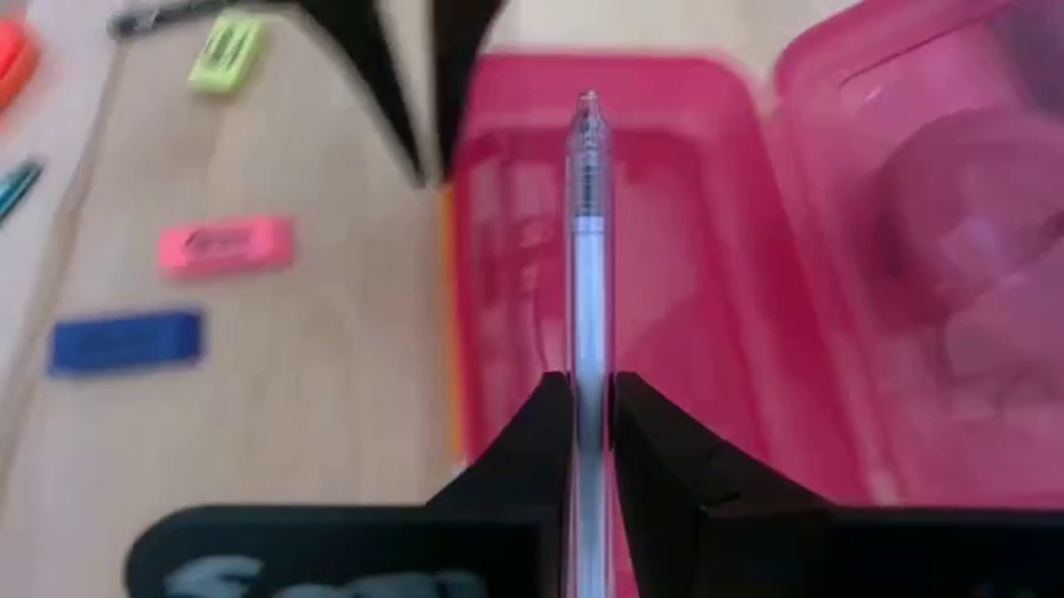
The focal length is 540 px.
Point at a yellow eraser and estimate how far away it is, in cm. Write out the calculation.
Location: (238, 32)
Endpoints: (206, 43), (251, 66)
Size in the image = sqrt((251 - 206)^2 + (66 - 43)^2) = 51 px
Actual size ≈ 2.5 cm
Depth = focal length * actual size / size in the image = 540 * 2.5 / 51 = 26.5 cm
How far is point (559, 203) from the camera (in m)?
0.250
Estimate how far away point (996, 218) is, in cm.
23.3
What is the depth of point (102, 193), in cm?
22.5
